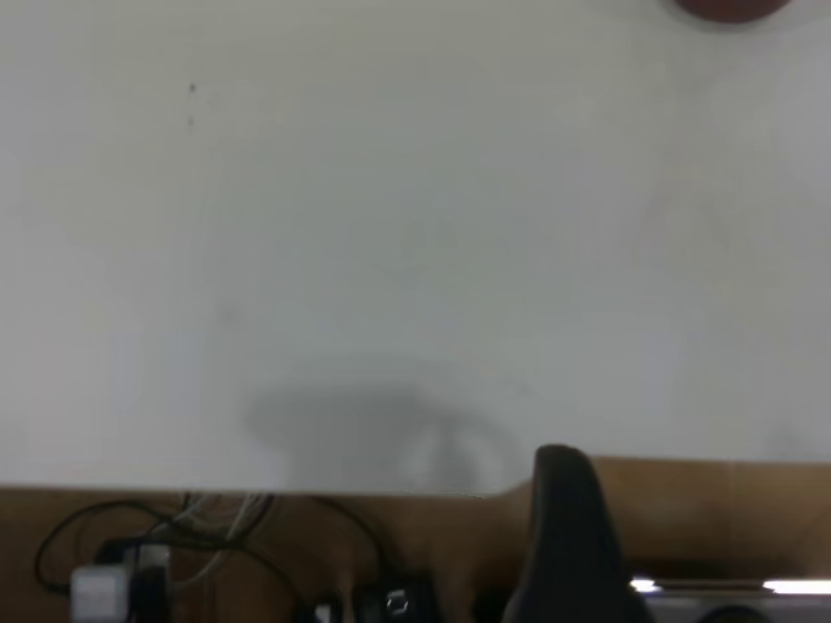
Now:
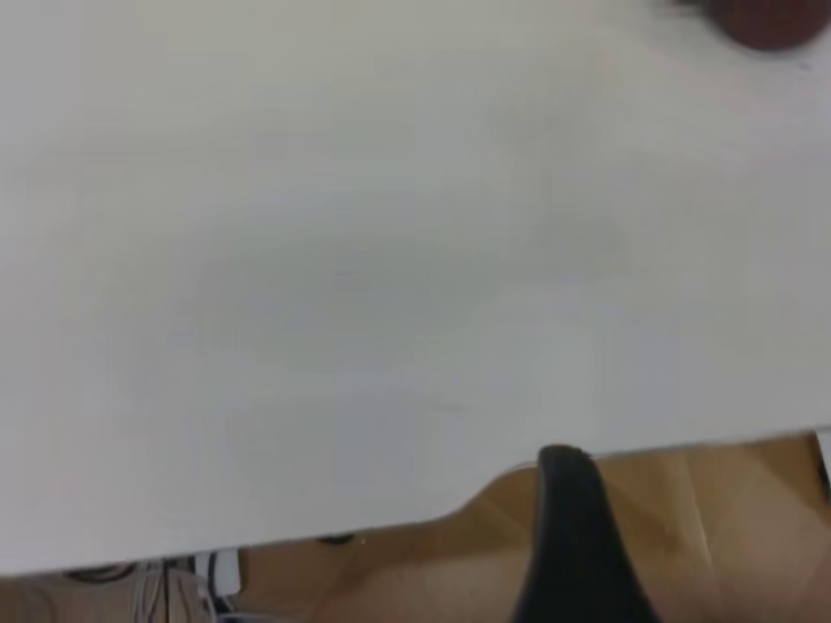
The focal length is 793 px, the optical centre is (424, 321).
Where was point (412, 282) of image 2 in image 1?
[499, 246]
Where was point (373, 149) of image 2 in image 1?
[480, 89]
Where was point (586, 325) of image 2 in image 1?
[674, 319]
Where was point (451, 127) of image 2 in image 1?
[569, 73]
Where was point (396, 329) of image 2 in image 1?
[475, 294]
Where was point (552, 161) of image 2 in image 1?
[674, 129]
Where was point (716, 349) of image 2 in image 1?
[806, 366]
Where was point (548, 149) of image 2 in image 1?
[672, 114]
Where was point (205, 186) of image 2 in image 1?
[297, 107]
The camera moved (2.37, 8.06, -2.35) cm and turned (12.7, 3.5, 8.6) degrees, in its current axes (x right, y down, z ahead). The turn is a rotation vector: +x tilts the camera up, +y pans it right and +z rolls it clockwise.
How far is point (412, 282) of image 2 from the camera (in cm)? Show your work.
Match in image 1: (499, 246)
Lens distortion: small
Corrected for the turn = (499, 246) rotated by (-12.7, -3.5, -8.6) degrees = (452, 415)
Shift in y = 415 - 282 = 133 px
Pixels from centre = 415 - 321 = 94 px
Depth = (focal length * move down - pixels from centre * move ahead) / shift = (793 * 8.06 - 94 * (-2.35)) / 133 = (6391.58 - (-220.9)) / 133 = 6612.48 / 133 = 49.7 cm
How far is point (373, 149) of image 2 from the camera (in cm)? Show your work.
Match in image 1: (480, 89)
Lens distortion: small
Corrected for the turn = (480, 89) rotated by (-12.7, -3.5, -8.6) degrees = (409, 269)
Shift in y = 269 - 149 = 120 px
Pixels from centre = 269 - 321 = -52 px
Depth = (focal length * move down - pixels from centre * move ahead) / shift = (793 * 8.06 - (-52) * (-2.35)) / 120 = (6391.58 - 122.2) / 120 = 6269.38 / 120 = 52.2 cm
